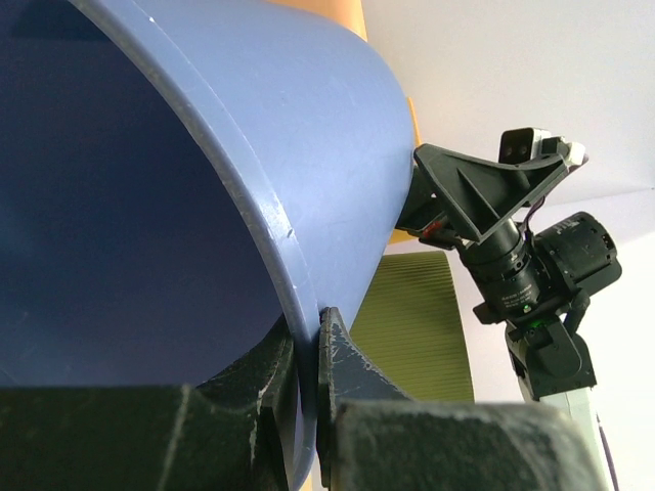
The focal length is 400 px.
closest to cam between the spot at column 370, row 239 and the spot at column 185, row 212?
the spot at column 370, row 239
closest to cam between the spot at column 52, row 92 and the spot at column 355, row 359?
the spot at column 355, row 359
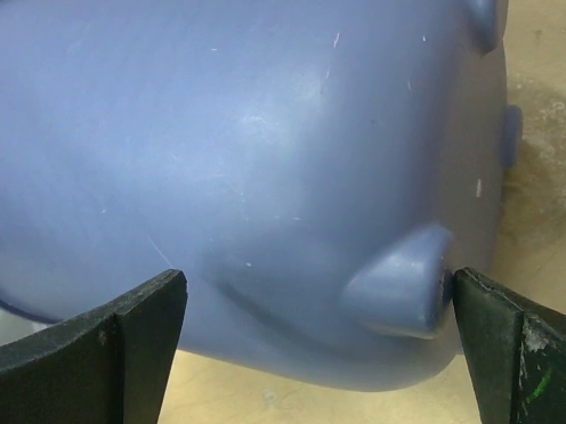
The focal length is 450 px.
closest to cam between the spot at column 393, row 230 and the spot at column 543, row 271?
the spot at column 393, row 230
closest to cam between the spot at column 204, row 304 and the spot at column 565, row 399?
the spot at column 565, row 399
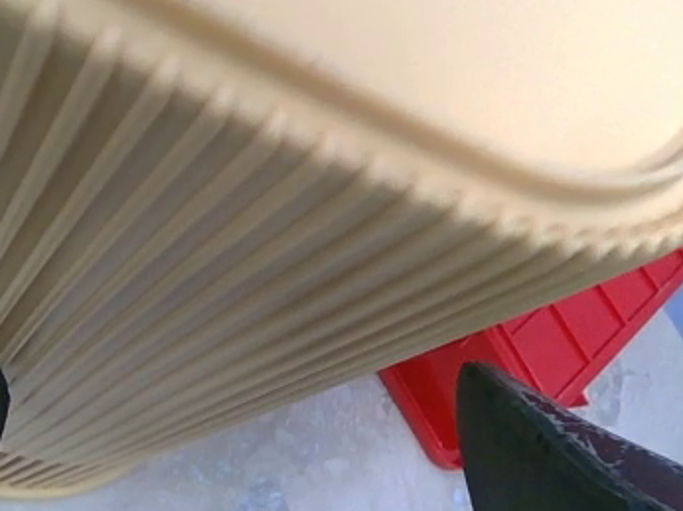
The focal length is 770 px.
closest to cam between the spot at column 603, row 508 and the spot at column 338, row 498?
the spot at column 603, row 508
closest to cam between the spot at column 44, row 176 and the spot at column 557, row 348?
the spot at column 44, row 176
